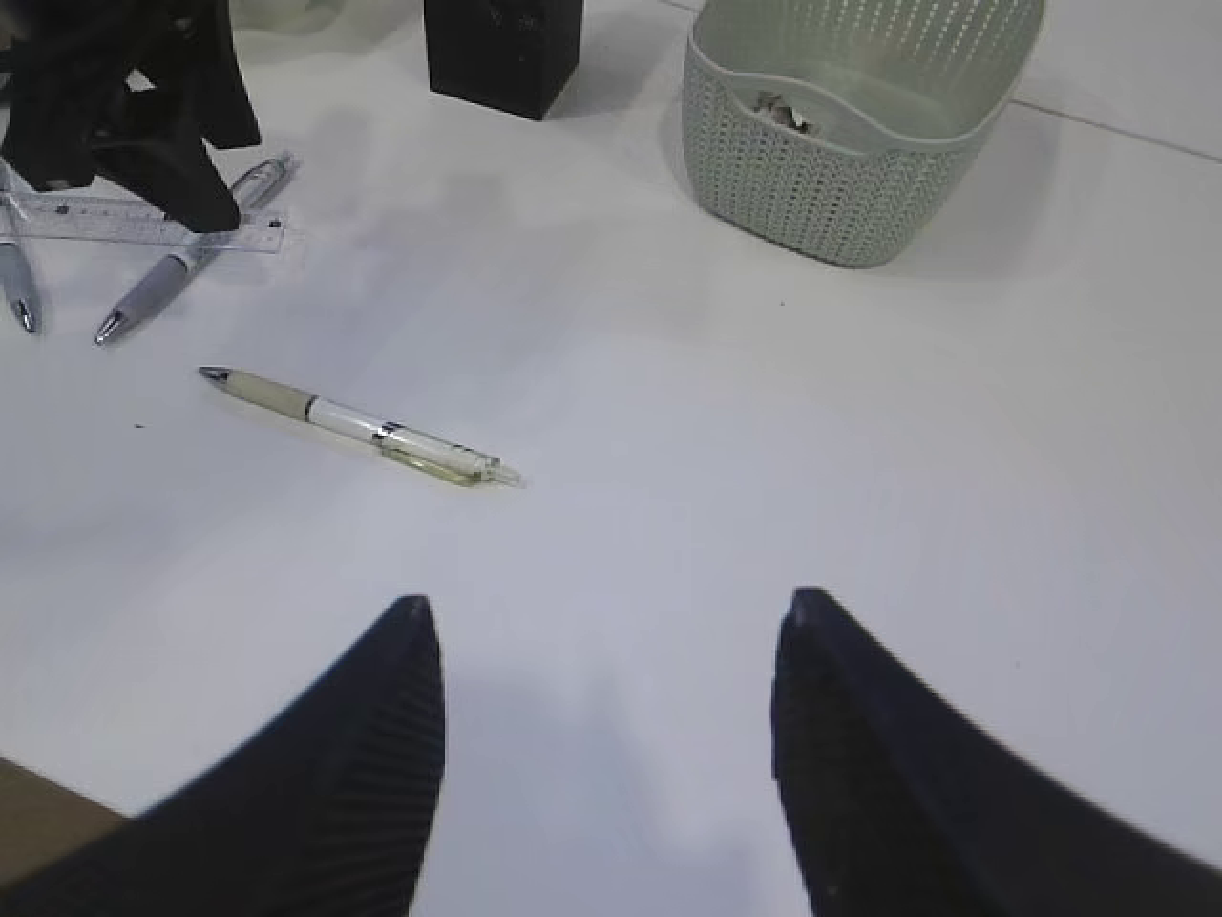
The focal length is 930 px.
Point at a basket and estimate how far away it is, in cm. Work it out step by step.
Pixel: (837, 115)
Opposite edges: (684, 133), (988, 133)
Apparent span = 988 - 684 = 304 px
Real span ≈ 14.6 cm
Depth = focal length * real span / apparent span = 930 * 14.6 / 304 = 44.7 cm
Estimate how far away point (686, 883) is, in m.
0.311
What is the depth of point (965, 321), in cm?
48.1
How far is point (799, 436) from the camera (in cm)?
42.7
